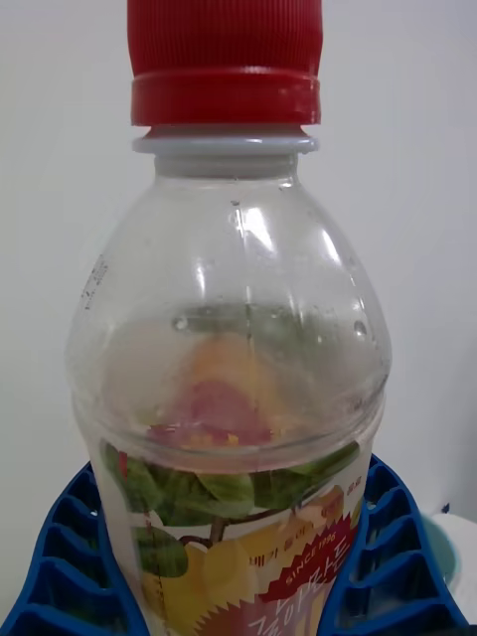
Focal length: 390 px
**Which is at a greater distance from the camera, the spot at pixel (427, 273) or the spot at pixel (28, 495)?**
Looks like the spot at pixel (427, 273).

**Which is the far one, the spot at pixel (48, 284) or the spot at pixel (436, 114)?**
The spot at pixel (436, 114) is more distant.

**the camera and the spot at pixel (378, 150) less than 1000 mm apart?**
Yes

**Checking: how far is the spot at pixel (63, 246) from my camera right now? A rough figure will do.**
That's 322 mm.

